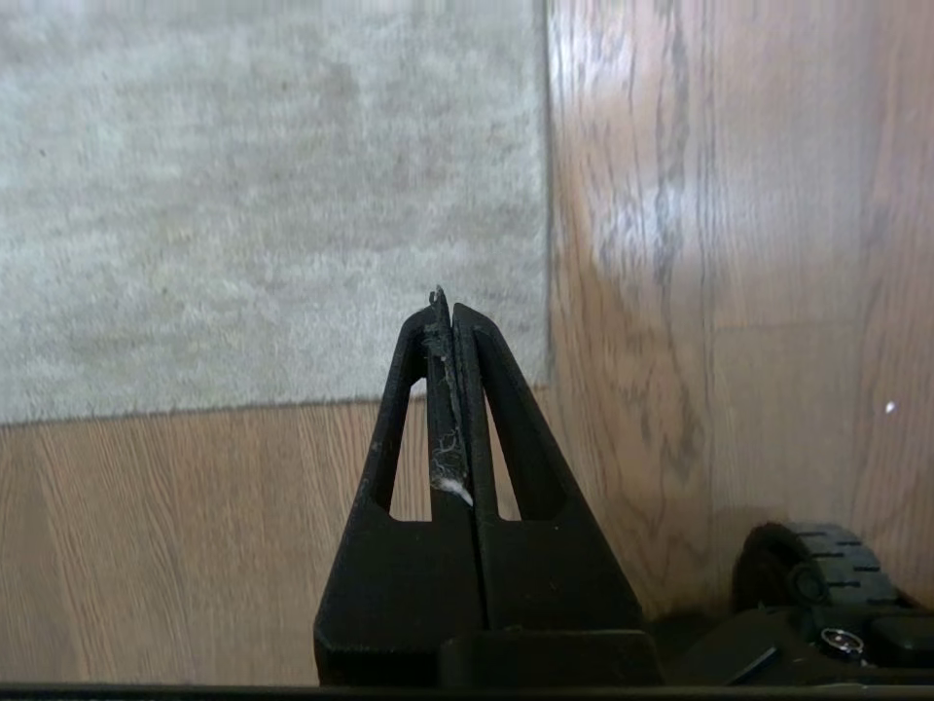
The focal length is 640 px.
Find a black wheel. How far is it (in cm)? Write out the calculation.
Location: (806, 566)
Opposite edges: (734, 567), (877, 562)
Apparent span = sqrt((877 - 734)^2 + (567 - 562)^2) = 143 px
Real span ≈ 12.0 cm
Distance from the camera = focal length * real span / apparent span = 640 * 12.0 / 143 = 53.7 cm
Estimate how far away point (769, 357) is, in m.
0.567
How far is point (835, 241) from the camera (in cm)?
54.9
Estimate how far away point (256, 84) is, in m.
0.532
